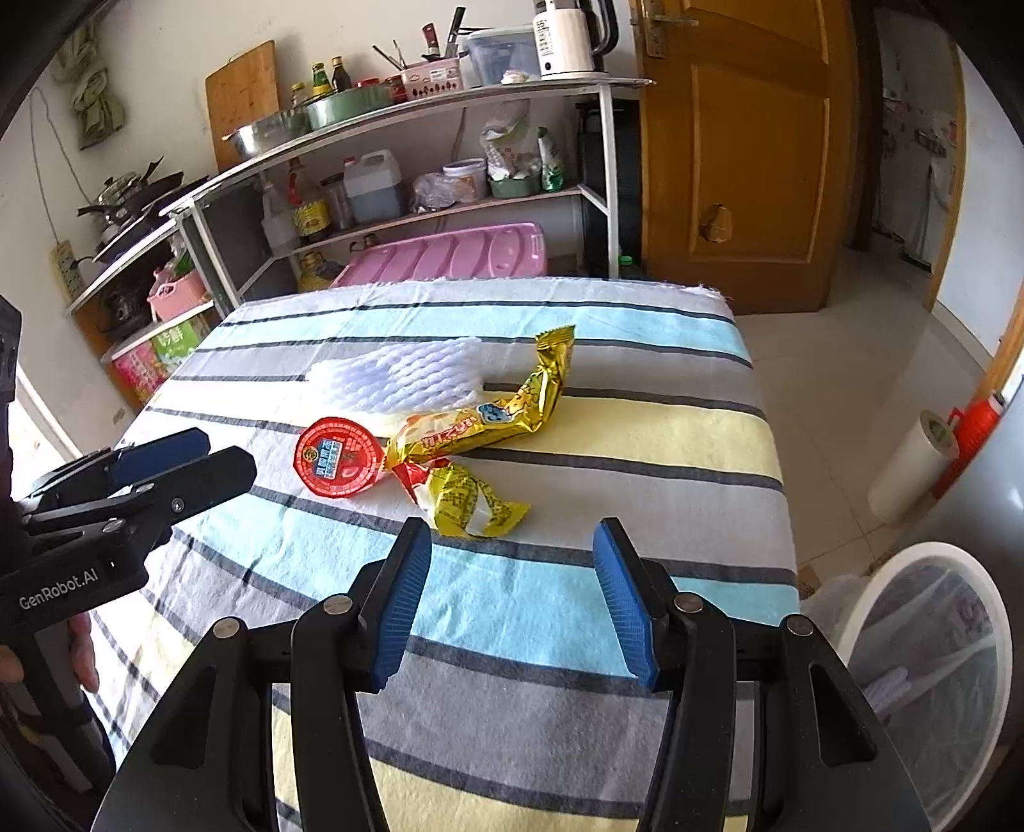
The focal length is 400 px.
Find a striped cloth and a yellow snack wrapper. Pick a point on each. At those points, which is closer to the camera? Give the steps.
Striped cloth: pixel (513, 717), depth ~ 11.7 cm
Yellow snack wrapper: pixel (460, 504), depth ~ 15.7 cm
Compare the depths: 11.7 < 15.7
Answer: striped cloth
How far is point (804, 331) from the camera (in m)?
1.035
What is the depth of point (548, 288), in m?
0.313
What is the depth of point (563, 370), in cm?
20.2
